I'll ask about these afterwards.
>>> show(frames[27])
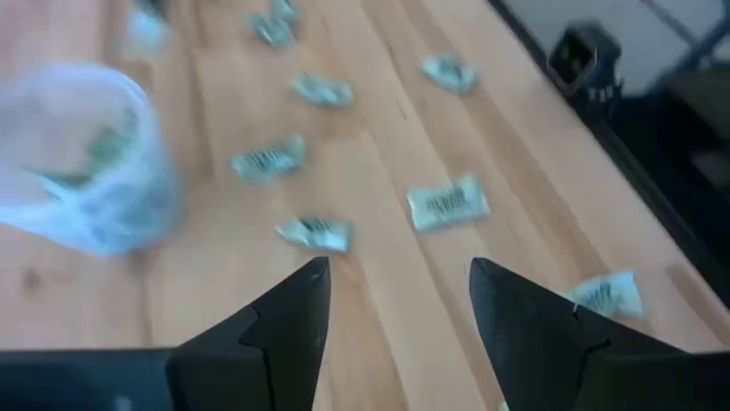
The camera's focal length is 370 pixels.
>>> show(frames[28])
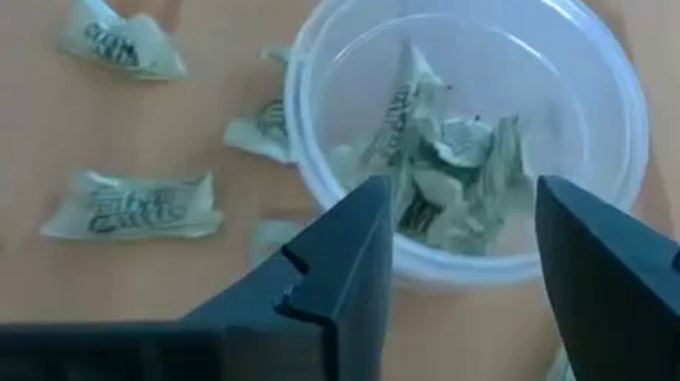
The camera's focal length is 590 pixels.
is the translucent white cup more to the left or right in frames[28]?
right
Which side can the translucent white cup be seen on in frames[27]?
left
